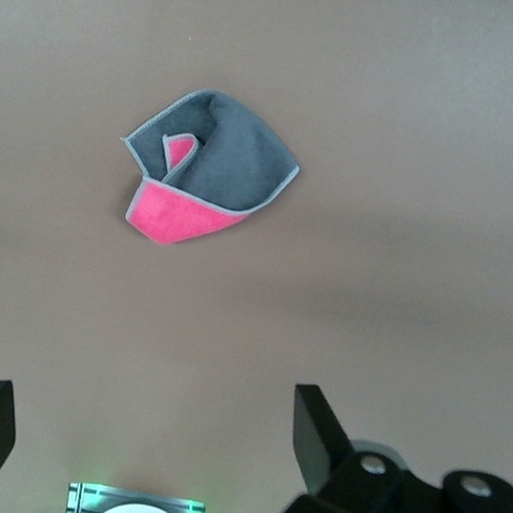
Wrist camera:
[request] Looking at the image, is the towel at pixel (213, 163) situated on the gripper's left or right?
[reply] Right
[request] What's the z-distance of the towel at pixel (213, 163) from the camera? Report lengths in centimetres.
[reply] About 51.3 centimetres
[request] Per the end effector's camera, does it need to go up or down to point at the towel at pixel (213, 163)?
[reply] Up
